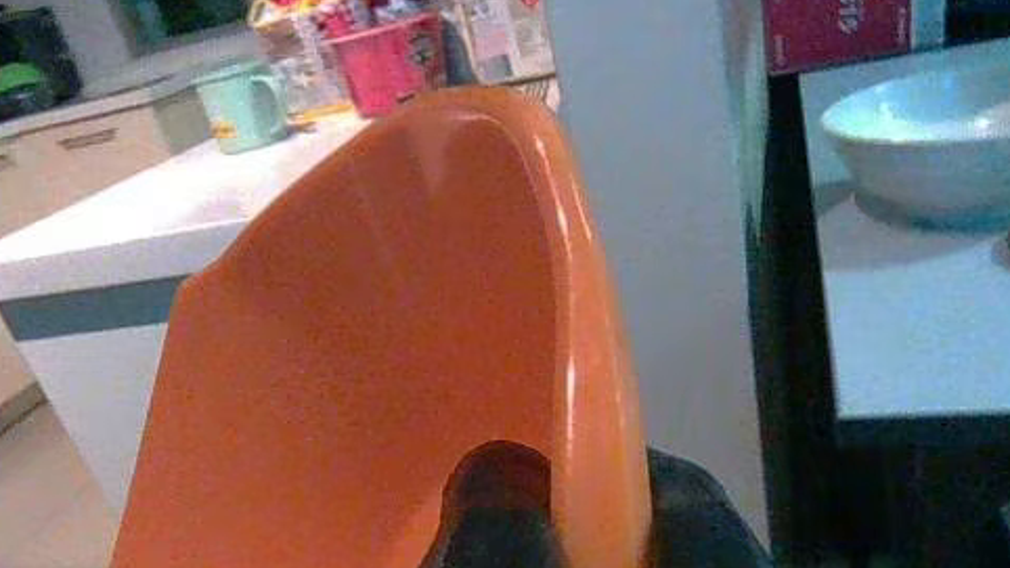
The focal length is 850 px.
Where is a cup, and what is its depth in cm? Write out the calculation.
Pixel: (242, 93)
Opposite edges: (209, 119), (282, 92)
Apparent size = sqrt((282 - 209)**2 + (119 - 92)**2) = 78 px
Physical size ~ 7.9 cm
Distance = focal length * physical size / apparent size = 850 * 7.9 / 78 = 86.1 cm
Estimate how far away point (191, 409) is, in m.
0.21
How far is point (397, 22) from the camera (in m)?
0.89
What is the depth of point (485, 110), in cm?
11.9
